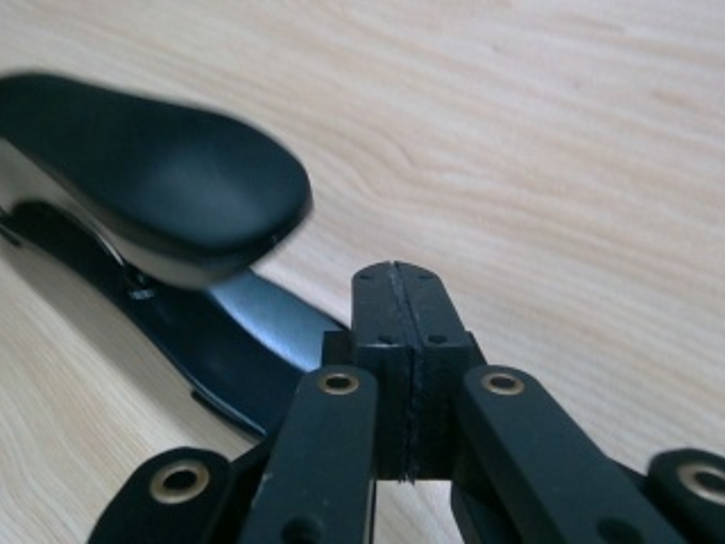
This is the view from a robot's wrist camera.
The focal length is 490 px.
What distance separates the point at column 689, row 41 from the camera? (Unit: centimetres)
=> about 27.1cm
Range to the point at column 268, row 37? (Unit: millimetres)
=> about 324mm
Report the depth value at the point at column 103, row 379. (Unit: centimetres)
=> about 18.2cm
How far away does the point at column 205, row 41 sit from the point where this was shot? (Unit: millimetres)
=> about 330mm
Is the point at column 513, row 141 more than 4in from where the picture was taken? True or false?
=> true
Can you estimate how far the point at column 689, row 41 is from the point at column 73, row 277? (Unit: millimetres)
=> about 338mm
